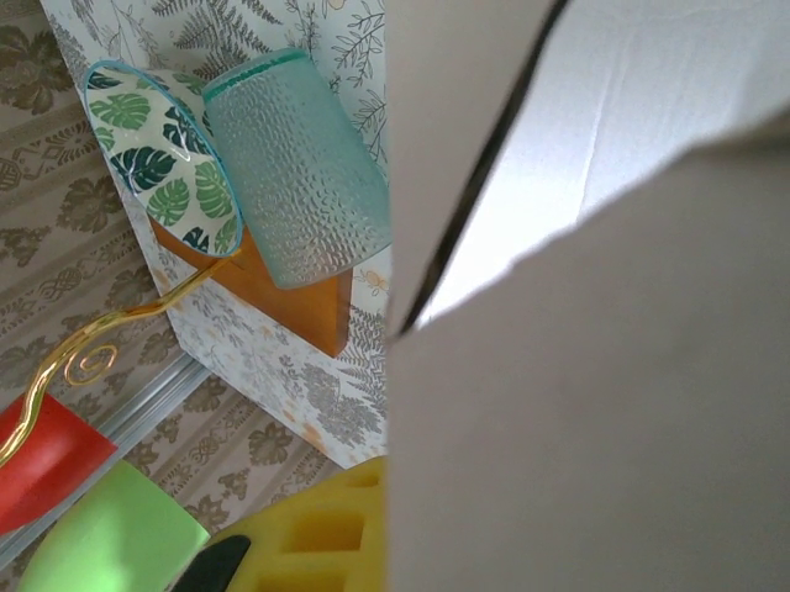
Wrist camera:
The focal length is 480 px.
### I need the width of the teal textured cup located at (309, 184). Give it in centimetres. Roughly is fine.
roughly 6 centimetres

